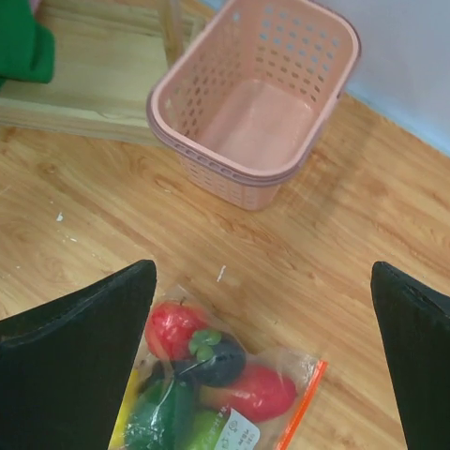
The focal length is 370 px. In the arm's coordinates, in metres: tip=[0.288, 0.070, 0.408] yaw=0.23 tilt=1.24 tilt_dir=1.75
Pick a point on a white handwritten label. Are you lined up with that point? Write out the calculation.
White handwritten label: at (239, 435)
Where the gripper would land if lowered vertically: (232, 332)
Error right in the image ≈ 0.013 m
Error up in the image ≈ -0.115 m
Image right, in the arm's axes = (cos(yaw), sin(yaw)) = (cos(0.23), sin(0.23)) = (0.974, 0.228)
Image up, in the arm's axes = (-sin(yaw), cos(yaw)) = (-0.228, 0.974)
Move = error right · image right + error up · image up = 0.013 · (0.974, 0.228) + (-0.115) · (-0.228, 0.974) = (0.039, -0.109) m
Goal = tip + move = (0.288, 0.070) + (0.039, -0.109) = (0.327, -0.039) m
Distance to move = √(0.039² + (-0.109)²) = 0.116 m
Lined up (within 0.02 m)? 0.116 ≥ 0.02, so no
